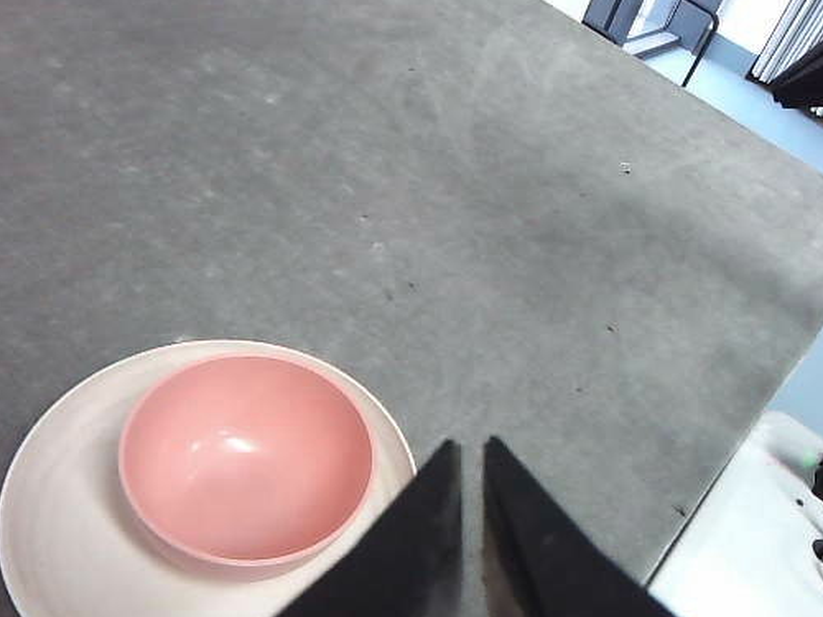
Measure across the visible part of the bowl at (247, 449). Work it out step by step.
Actual span: about 12.5 cm
Opposite edges: (119, 464), (371, 464)
Span in the image = 371 - 119 = 252 px
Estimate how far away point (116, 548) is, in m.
0.368
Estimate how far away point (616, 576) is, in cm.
8.1
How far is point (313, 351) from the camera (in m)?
0.493
